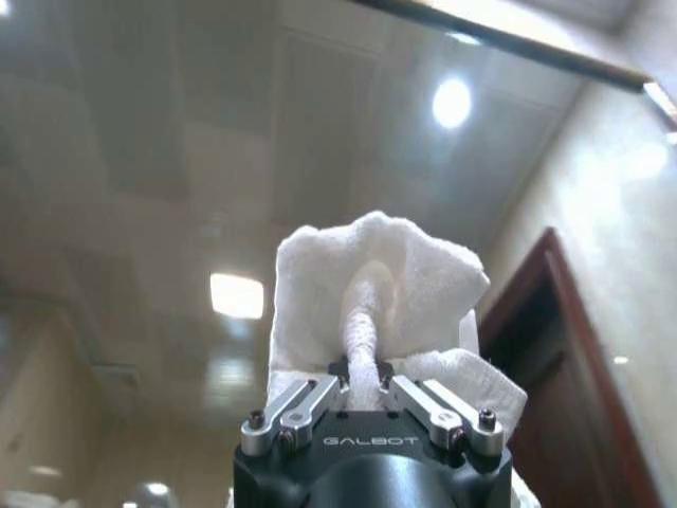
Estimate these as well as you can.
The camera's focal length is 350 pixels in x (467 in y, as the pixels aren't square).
Q1. quick q: the spot at pixel x=389, y=78 under 1300 millimetres from the cam? (yes/no)
A1. Yes.

